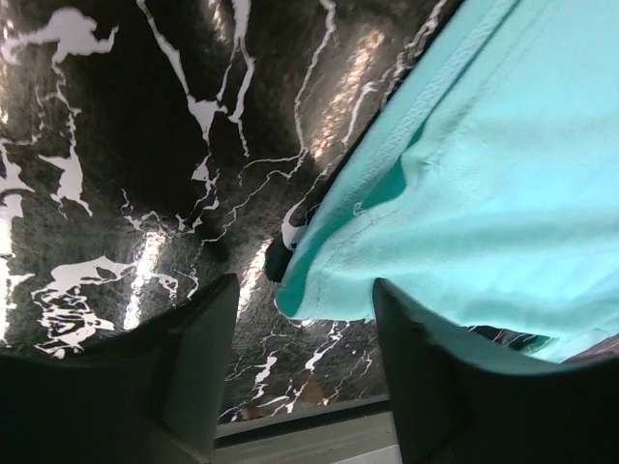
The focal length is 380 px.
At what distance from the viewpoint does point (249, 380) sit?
0.755 ft

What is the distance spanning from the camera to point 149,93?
97mm

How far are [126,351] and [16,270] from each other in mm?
76

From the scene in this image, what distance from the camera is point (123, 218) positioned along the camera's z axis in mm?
120

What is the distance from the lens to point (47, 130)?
0.094 meters

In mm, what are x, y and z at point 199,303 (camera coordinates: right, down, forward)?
(-32, 19, 108)

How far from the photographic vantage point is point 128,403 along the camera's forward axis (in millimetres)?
60

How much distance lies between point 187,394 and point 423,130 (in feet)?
0.373

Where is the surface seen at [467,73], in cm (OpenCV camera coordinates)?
(5.4, -5.5, 12.8)

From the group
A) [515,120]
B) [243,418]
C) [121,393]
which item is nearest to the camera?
[121,393]

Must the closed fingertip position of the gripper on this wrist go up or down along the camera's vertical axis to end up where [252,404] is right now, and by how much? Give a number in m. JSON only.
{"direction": "down", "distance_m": 0.097}

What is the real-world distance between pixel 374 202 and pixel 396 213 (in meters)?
0.013

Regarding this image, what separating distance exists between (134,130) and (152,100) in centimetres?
1.0

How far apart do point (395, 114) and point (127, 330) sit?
13.6cm

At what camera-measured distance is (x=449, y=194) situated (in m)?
0.161

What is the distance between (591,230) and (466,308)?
0.309ft

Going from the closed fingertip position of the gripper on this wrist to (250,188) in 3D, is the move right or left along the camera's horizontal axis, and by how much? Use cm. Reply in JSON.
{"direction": "left", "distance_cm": 1.9}

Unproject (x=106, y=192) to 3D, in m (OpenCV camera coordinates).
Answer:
(-0.061, -0.013, 0.112)

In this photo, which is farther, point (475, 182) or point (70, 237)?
point (475, 182)

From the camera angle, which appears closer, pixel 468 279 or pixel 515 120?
pixel 515 120

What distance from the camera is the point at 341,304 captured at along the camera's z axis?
7.13 inches

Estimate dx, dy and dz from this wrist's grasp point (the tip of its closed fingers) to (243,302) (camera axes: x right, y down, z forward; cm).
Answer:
(-2.9, 1.1, 2.5)

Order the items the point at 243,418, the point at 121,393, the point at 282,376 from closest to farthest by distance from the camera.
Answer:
the point at 121,393 → the point at 282,376 → the point at 243,418

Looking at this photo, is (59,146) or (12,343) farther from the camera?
(12,343)

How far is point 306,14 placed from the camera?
0.321 feet

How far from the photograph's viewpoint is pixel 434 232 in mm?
179

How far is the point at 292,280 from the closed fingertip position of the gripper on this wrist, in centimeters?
1.9
